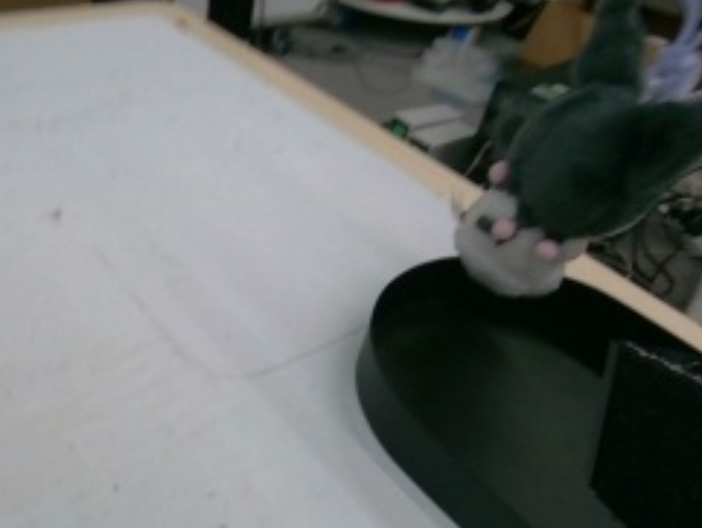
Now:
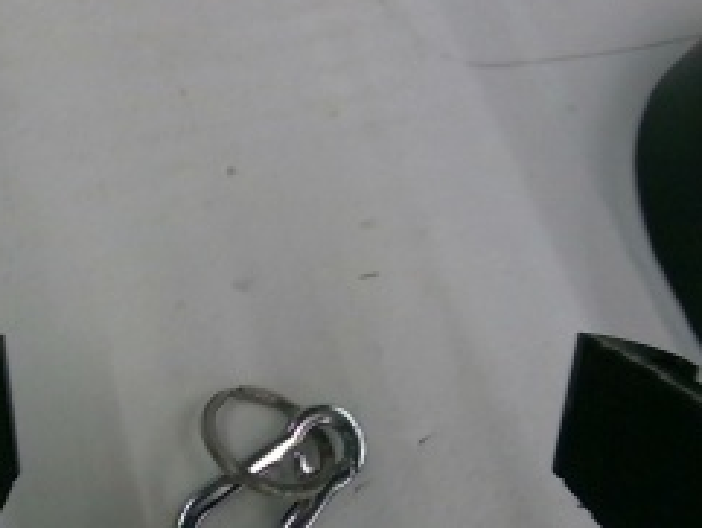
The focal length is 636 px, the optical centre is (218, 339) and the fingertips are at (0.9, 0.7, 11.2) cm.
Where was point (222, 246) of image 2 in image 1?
out of view
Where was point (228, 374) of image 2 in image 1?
out of view
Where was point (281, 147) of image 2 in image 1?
[143, 463]
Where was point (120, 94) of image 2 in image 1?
[31, 460]
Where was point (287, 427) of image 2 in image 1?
out of view
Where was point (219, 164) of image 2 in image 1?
[107, 486]
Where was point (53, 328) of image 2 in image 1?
out of view
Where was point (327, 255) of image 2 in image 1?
[191, 522]
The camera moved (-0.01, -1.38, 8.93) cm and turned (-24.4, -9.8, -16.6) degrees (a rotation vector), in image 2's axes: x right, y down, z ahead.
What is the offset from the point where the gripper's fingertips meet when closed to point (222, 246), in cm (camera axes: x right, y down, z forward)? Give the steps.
Same point in image 1: out of view, so can't triangulate
Depth ≈ 15.7 cm
Right of the camera = (x - centre x) · depth / focal length = (222 - 218) · 15.7 / 636 = 0.1 cm
Down from the camera = (y - centre y) · depth / focal length = (246 - 339) · 15.7 / 636 = -2.3 cm
Offset = (right, down, depth) - fingertips = (0.1, -2.3, 15.7) - (0.9, 0.7, 11.2) = (-0.8, -3.0, 4.5) cm
If I closed now, would that point be between the fingertips? no
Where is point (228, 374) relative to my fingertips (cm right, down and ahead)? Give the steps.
Same point in image 1: out of view, so can't triangulate
Depth ≈ 14.6 cm
Right of the camera = (x - centre x) · depth / focal length = (228 - 218) · 14.6 / 636 = 0.2 cm
Down from the camera = (y - centre y) · depth / focal length = (374 - 339) · 14.6 / 636 = 0.8 cm
Offset = (right, down, depth) - fingertips = (0.2, 0.8, 14.6) - (0.9, 0.7, 11.2) = (-0.7, 0.1, 3.4) cm
If I closed now, would that point be between the fingertips? no
